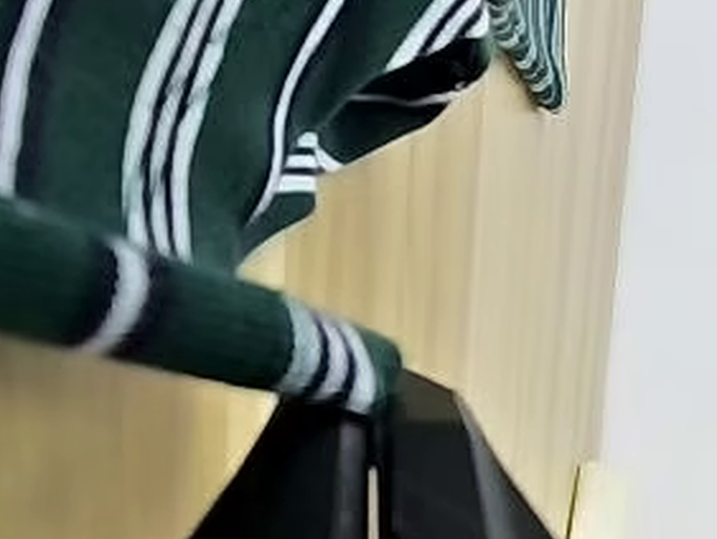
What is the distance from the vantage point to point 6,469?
0.345ft

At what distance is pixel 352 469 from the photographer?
7.4 centimetres

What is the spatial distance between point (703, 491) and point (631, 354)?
127mm

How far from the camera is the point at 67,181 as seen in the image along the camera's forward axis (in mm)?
99

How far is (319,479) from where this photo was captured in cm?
7.2

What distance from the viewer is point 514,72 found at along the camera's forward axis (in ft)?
1.019

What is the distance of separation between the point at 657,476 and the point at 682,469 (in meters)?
0.021

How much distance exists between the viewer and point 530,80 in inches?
12.85

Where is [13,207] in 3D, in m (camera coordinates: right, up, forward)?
(-0.033, 0.006, 0.072)

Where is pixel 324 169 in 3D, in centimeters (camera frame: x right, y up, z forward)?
(-0.7, 2.0, 15.8)

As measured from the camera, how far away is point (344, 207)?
18.6 centimetres

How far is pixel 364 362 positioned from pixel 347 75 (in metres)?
0.077

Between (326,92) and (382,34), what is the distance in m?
0.016

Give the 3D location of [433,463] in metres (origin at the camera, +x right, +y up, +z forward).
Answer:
(0.007, -0.018, 0.073)

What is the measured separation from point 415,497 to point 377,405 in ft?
0.052

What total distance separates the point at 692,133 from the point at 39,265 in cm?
63.3

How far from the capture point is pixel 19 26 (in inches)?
3.61

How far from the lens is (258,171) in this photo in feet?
0.432
